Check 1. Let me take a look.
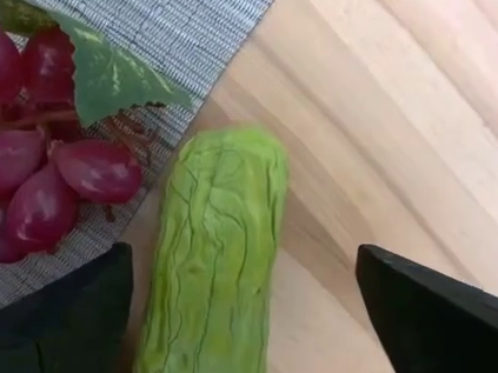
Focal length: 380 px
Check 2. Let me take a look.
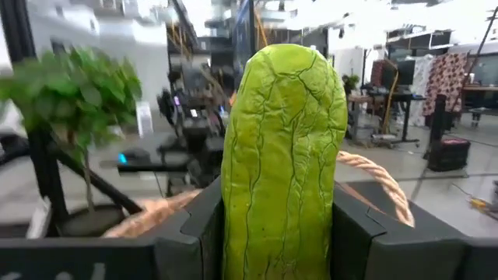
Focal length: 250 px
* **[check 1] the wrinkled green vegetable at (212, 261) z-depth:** 4.0 inches
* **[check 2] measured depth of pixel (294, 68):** 3.0 inches
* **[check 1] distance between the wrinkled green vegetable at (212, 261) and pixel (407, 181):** 3.0 inches
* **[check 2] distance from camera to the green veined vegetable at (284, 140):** 3.0 inches
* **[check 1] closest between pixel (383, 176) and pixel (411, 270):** pixel (411, 270)
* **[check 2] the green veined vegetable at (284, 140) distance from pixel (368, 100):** 189.4 inches
